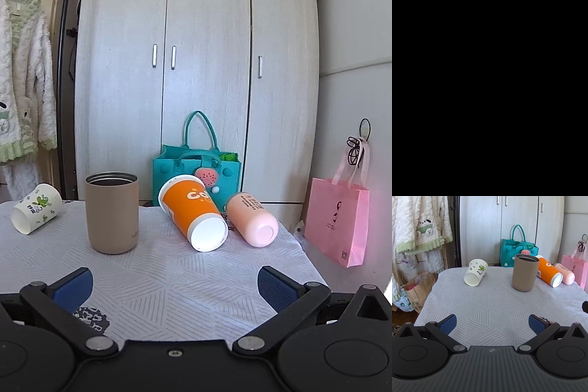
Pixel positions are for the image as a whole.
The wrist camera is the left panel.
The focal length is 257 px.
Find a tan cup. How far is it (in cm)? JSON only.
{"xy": [113, 212], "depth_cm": 32.6}
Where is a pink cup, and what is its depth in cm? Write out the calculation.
Pixel: (253, 219)
Opposite edges: (239, 232), (263, 207)
Apparent span = sqrt((263 - 239)^2 + (232 - 207)^2) = 35 px
Real span ≈ 5.5 cm
Distance = focal length * real span / apparent span = 257 * 5.5 / 35 = 40.4 cm
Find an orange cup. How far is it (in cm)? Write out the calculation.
Pixel: (193, 212)
Opposite edges: (176, 226), (212, 200)
Apparent span = sqrt((212 - 176)^2 + (226 - 200)^2) = 44 px
Real span ≈ 6.9 cm
Distance = focal length * real span / apparent span = 257 * 6.9 / 44 = 40.3 cm
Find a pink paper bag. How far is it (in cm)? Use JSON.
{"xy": [338, 222], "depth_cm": 76.4}
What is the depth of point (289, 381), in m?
0.039
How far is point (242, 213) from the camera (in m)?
0.402
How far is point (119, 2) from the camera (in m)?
0.752
